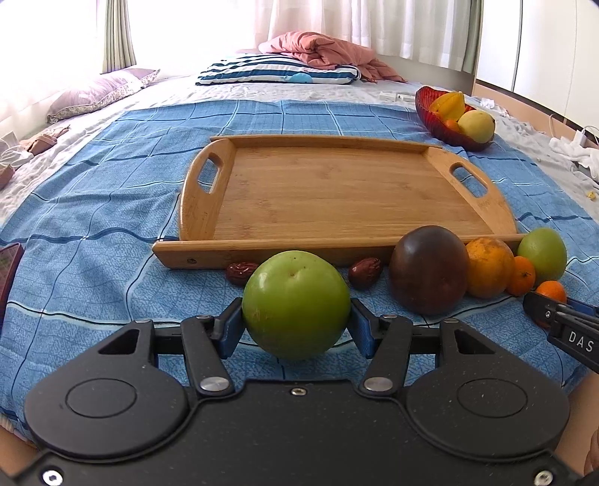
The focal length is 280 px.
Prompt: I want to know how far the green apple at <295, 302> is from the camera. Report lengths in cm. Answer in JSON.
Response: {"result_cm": 11.9}

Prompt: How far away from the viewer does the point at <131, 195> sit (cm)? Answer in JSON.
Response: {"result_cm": 30.2}

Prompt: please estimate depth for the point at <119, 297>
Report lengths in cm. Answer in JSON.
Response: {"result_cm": 17.5}

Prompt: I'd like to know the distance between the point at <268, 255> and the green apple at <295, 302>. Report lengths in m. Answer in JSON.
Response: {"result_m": 0.094}

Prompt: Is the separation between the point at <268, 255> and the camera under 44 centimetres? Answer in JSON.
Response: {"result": true}

